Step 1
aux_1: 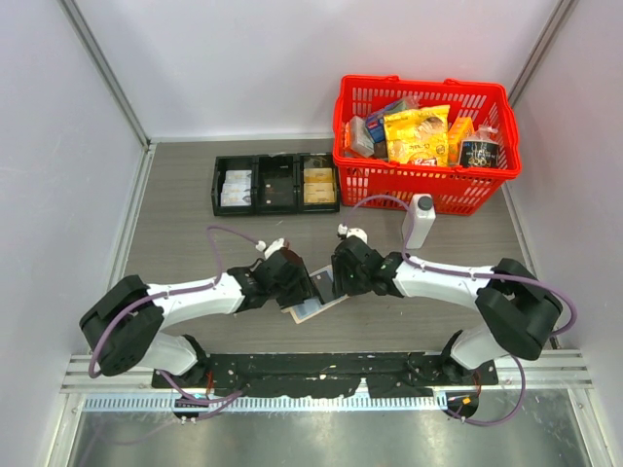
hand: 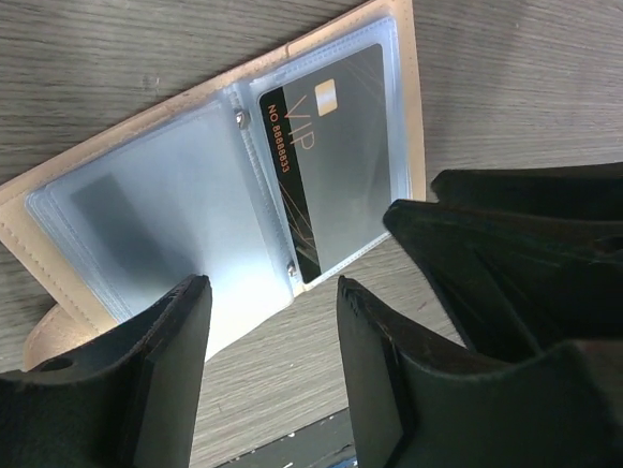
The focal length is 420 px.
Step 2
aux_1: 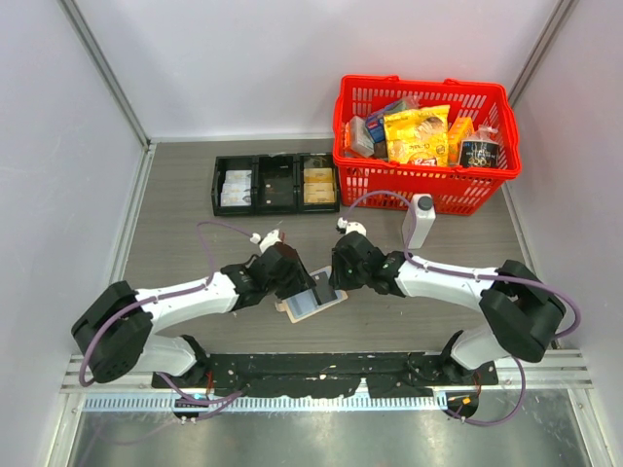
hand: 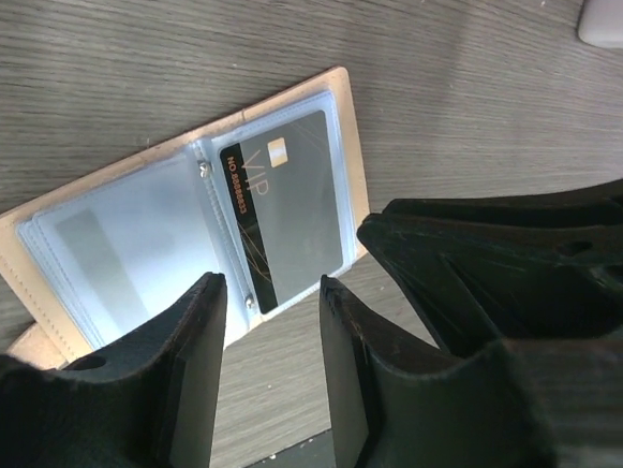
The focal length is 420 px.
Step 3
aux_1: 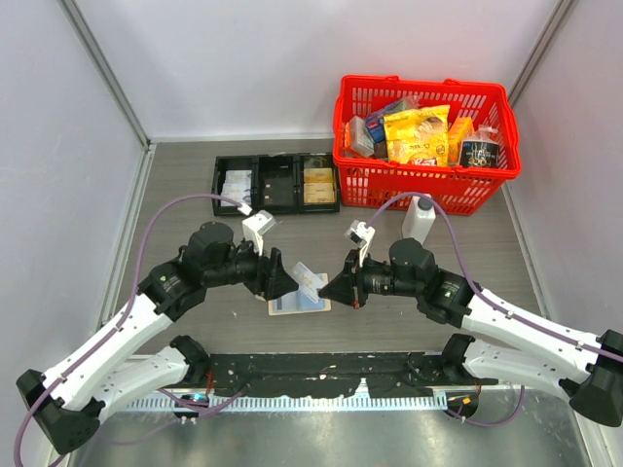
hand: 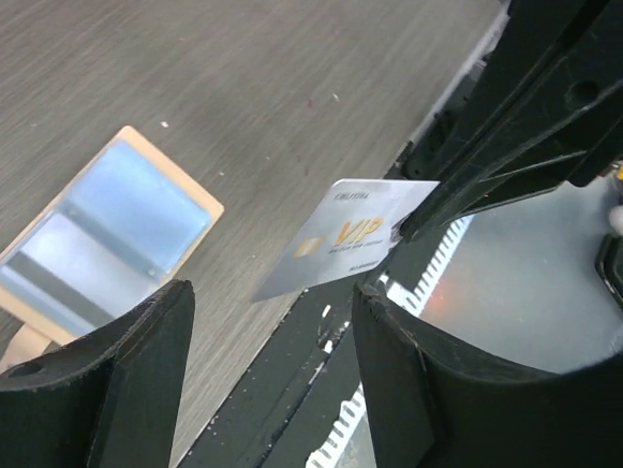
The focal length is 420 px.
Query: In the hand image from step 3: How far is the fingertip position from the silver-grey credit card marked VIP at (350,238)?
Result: 33 millimeters
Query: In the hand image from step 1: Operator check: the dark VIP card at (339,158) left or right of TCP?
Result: right
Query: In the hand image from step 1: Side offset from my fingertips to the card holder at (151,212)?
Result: left by 37 millimeters
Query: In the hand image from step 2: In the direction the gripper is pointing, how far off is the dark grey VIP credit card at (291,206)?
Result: 53 millimeters
